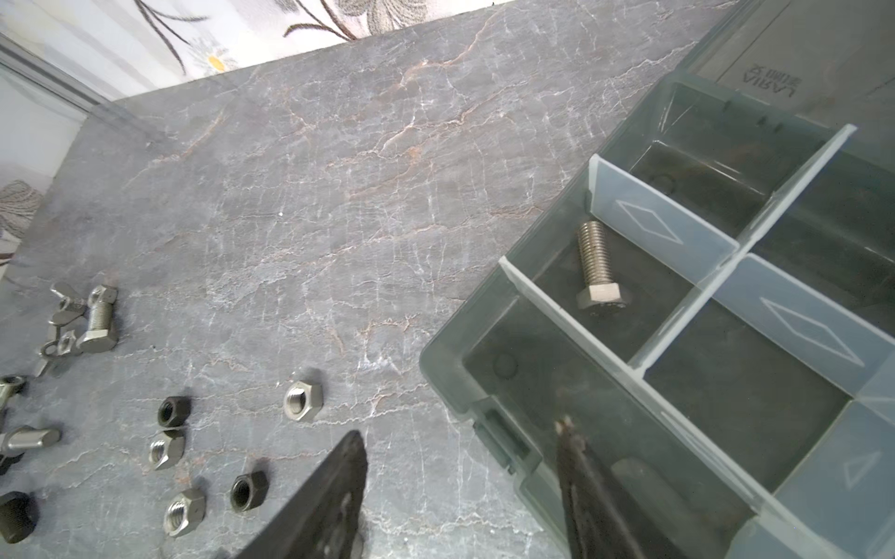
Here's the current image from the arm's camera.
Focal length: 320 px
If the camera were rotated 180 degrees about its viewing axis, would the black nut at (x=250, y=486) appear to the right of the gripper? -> yes
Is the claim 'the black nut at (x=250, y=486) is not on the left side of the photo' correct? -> no
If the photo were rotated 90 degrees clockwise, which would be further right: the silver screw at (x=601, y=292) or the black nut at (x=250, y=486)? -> the silver screw
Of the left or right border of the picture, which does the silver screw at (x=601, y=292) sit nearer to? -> right
